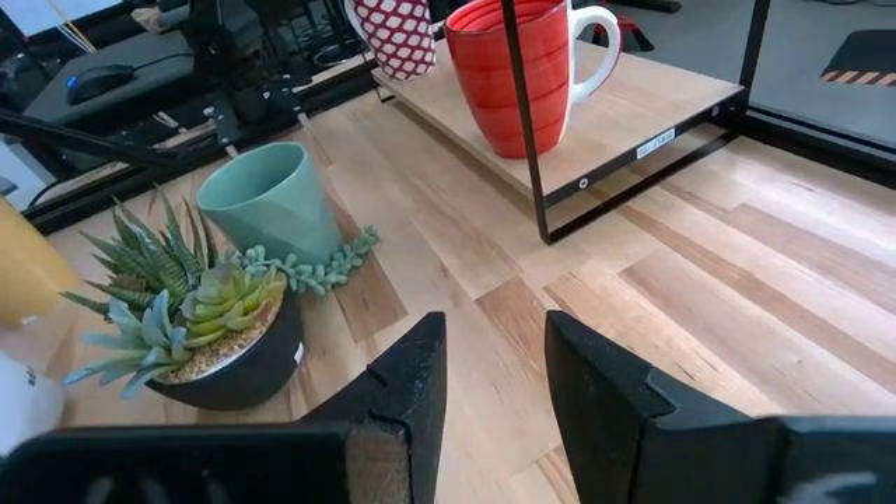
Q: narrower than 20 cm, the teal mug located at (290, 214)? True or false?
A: True
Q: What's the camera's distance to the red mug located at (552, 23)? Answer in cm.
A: 28.5 cm
